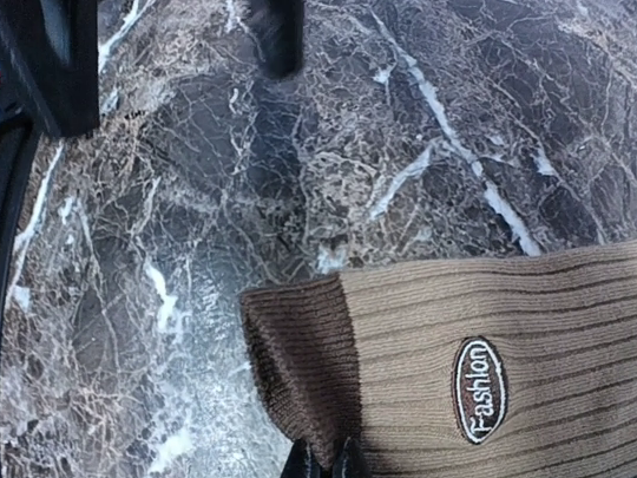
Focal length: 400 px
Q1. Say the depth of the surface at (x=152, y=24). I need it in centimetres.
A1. 20.2 centimetres

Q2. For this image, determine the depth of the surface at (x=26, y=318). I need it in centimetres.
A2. 13.0 centimetres

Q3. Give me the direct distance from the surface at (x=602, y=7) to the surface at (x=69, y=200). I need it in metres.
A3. 0.287 metres

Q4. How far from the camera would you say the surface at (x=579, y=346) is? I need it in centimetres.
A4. 9.3 centimetres

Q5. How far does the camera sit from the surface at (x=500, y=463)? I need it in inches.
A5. 3.3 inches

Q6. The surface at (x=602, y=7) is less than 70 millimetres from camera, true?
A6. no

